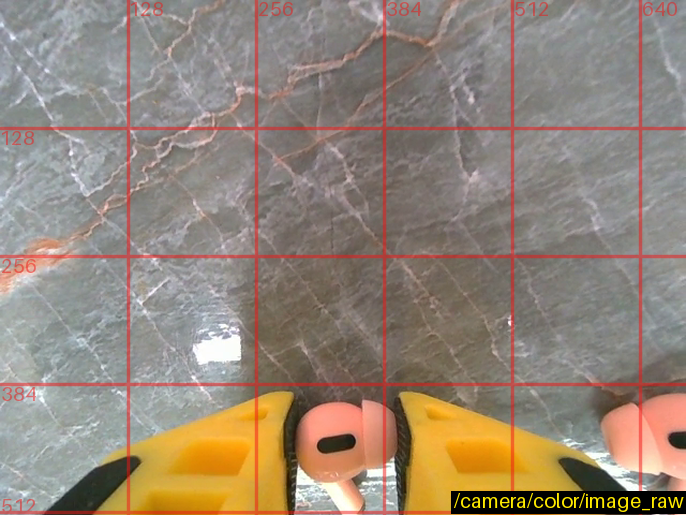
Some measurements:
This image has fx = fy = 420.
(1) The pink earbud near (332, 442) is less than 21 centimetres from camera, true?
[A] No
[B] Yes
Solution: [B]
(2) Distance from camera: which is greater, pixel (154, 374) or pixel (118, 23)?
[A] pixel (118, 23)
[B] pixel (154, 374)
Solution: [B]
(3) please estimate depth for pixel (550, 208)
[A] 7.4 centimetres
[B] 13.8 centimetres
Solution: [A]
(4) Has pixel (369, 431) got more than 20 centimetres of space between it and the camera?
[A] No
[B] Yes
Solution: [A]
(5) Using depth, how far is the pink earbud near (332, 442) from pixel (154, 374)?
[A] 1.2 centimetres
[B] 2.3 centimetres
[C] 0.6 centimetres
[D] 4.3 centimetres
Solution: [D]
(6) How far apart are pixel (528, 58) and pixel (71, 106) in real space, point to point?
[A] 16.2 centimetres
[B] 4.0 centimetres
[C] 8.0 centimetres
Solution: [C]
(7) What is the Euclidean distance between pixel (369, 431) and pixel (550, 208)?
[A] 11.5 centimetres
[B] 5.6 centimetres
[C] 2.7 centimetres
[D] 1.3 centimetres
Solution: [B]
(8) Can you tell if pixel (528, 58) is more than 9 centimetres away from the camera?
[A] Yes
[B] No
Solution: [B]
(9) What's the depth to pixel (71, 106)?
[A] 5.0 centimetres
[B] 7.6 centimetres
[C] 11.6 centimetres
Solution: [B]
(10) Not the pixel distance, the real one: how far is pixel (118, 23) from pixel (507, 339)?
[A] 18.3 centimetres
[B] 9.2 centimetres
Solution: [B]
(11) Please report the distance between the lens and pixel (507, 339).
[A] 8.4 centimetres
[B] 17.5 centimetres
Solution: [A]
